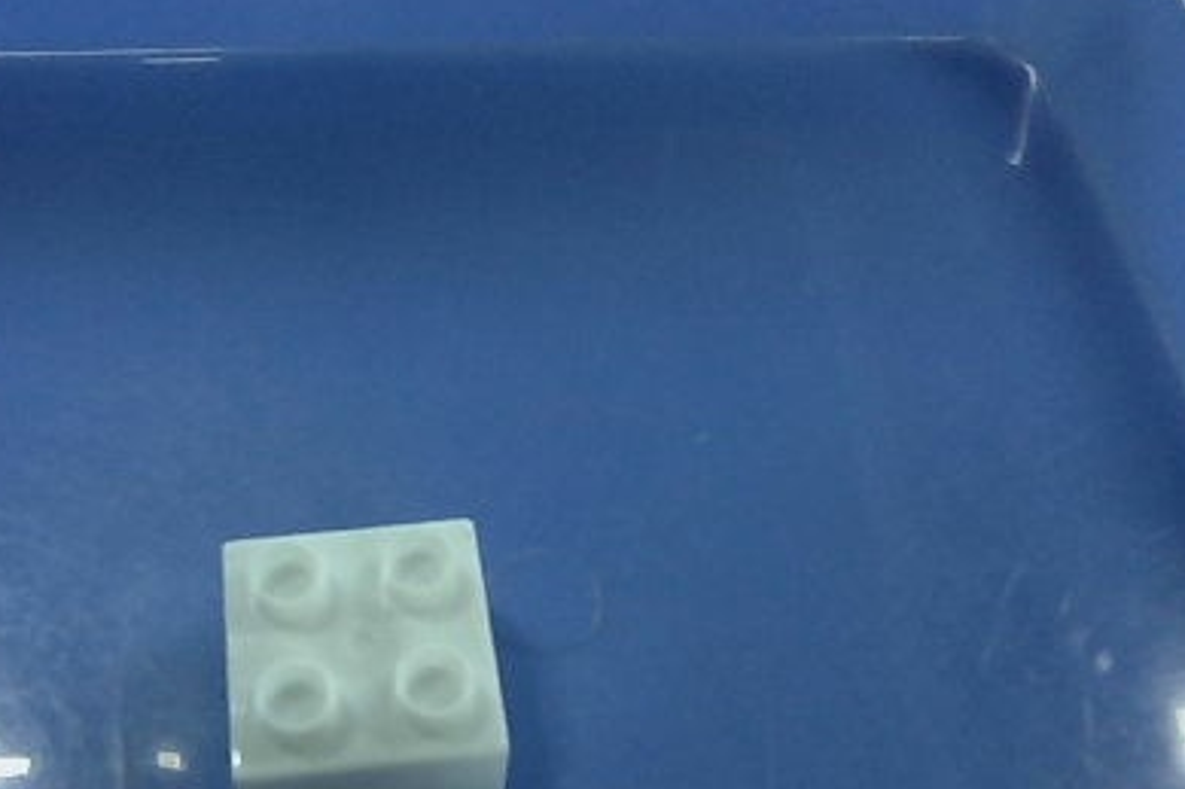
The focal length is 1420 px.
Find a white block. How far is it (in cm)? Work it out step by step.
Location: (367, 717)
Endpoints: (230, 689), (494, 664)
Span in the image = √((494 - 230)² + (689 - 664)²) = 265 px
Physical span ≈ 3.2 cm
Depth = focal length · physical span / span in the image = 1420 · 3.2 / 265 = 17.1 cm
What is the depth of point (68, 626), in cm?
19.3
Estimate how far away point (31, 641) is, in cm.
19.1
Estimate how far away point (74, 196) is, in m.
0.24
